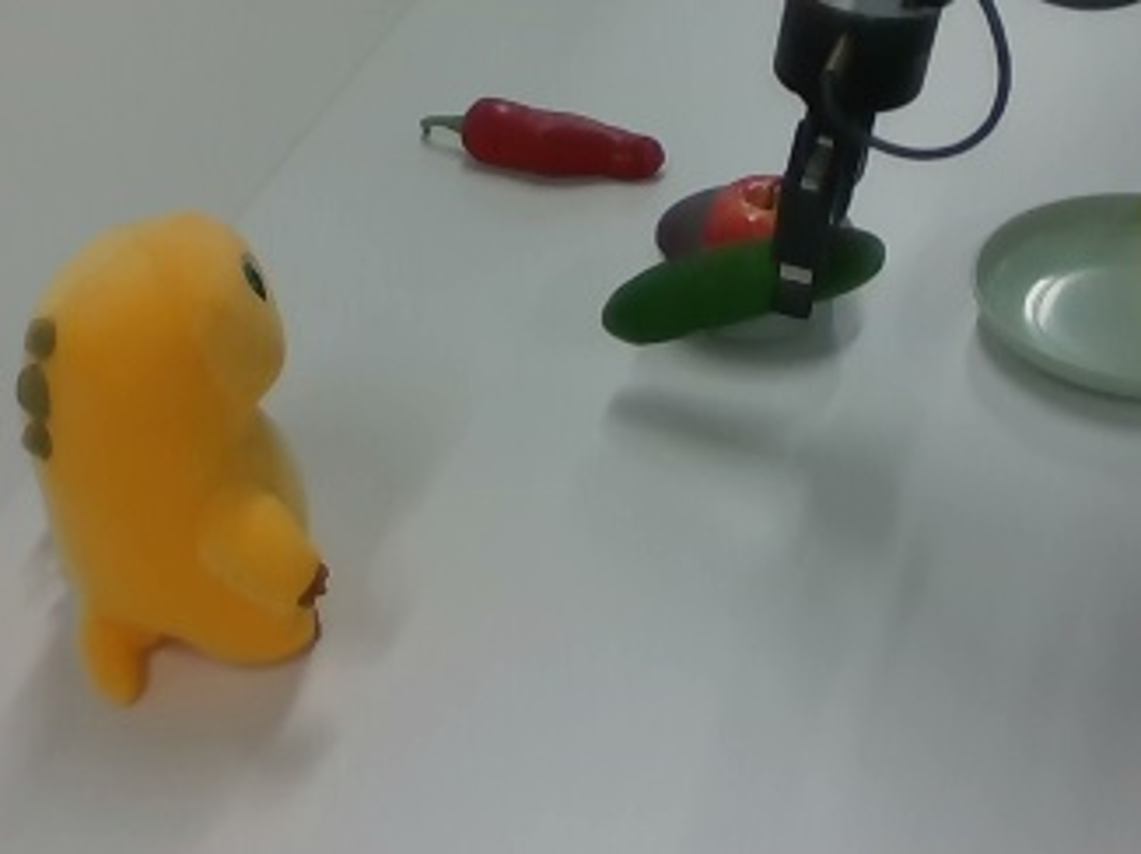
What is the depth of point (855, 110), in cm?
102.9
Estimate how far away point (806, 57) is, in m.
1.026
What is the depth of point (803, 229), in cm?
104.7
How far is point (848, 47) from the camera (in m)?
1.012
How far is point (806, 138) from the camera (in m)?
1.042
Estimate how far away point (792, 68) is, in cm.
103.6
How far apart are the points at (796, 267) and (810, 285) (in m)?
0.016
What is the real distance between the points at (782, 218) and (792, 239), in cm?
2.6
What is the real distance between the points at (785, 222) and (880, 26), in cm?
10.5
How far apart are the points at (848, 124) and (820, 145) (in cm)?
1.7
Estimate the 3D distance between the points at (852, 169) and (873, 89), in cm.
5.2
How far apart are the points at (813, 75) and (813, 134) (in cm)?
3.1
